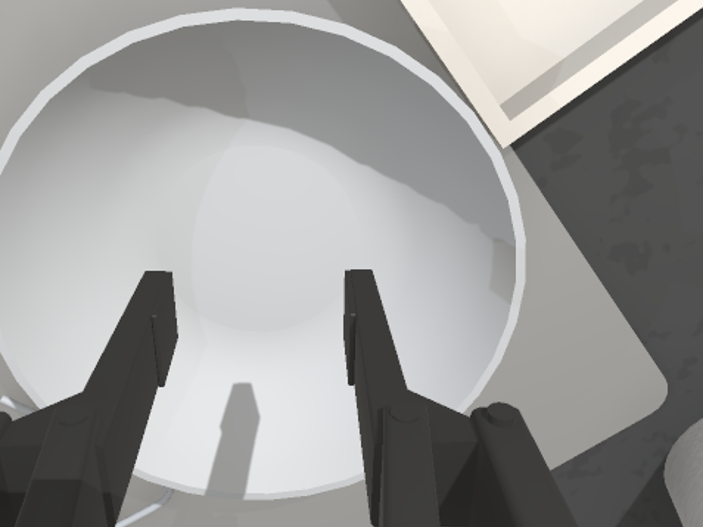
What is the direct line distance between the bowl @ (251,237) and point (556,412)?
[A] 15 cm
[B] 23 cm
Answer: [A]
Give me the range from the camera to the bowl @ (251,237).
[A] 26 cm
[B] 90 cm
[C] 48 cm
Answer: [A]
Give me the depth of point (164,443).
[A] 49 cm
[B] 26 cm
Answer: [B]
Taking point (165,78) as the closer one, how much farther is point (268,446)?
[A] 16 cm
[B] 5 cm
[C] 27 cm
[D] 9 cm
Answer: [B]
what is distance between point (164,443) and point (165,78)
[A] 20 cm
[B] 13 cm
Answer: [B]
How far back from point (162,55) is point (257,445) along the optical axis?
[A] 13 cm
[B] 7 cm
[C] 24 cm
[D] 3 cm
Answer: [B]
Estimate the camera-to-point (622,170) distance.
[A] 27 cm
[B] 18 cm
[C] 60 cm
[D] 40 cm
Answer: [A]
